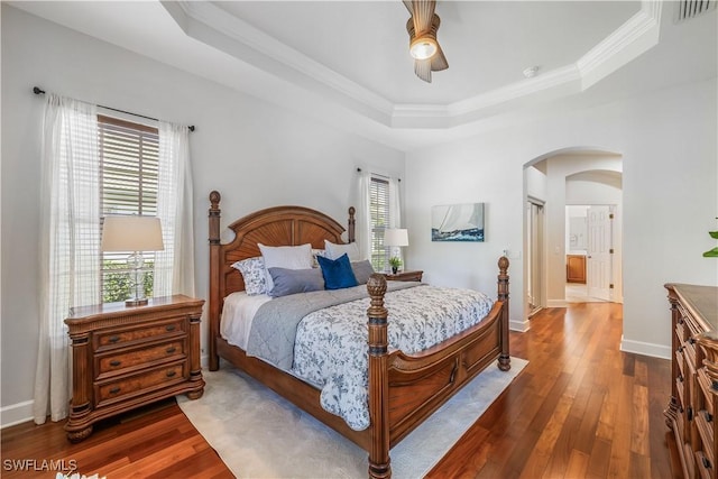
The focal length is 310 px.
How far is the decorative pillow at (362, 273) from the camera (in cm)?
360.4
